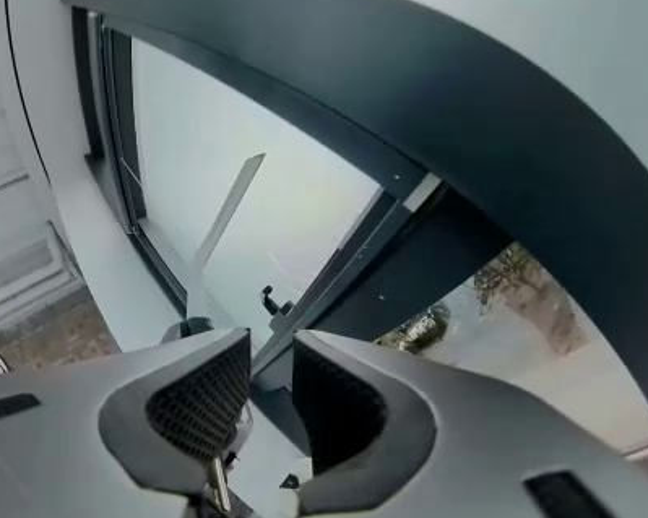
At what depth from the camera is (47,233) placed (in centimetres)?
115.8

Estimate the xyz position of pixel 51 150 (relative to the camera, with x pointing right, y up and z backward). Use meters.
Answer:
(-1.522, 0.556, -0.772)

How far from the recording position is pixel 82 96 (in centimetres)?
70.8

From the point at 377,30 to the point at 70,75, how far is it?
5.138ft

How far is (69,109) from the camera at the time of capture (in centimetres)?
71.9

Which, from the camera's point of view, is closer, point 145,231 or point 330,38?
point 330,38

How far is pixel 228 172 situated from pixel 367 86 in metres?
0.386

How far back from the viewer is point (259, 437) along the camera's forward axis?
0.723 meters

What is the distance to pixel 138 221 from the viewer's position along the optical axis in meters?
0.870

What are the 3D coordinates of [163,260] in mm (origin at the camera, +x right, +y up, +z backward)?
(-627, -25, -845)

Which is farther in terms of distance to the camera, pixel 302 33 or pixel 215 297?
pixel 215 297

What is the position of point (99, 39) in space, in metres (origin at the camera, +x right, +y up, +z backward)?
(-0.519, 0.511, -0.284)

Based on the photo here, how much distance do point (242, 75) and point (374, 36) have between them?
14.3 centimetres

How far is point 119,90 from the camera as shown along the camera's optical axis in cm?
43.6

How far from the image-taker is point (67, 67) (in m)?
0.561

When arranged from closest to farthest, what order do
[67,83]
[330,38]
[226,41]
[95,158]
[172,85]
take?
1. [330,38]
2. [226,41]
3. [172,85]
4. [67,83]
5. [95,158]

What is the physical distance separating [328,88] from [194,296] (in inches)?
9.08

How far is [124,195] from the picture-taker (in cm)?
69.6

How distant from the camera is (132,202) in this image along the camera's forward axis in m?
0.751

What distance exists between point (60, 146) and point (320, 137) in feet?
5.507

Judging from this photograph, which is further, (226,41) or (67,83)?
(67,83)

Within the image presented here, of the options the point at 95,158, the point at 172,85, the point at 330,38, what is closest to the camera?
the point at 330,38

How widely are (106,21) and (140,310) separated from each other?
927mm
